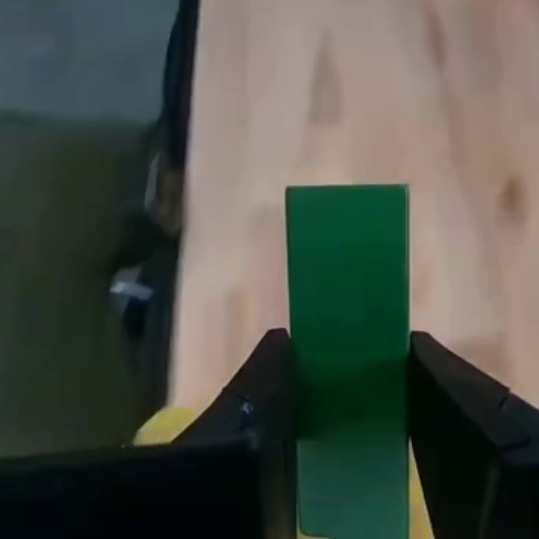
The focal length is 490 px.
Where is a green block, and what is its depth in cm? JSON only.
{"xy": [348, 219], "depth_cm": 8.8}
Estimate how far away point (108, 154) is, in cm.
58.6
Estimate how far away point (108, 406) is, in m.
0.463
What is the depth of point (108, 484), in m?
0.036
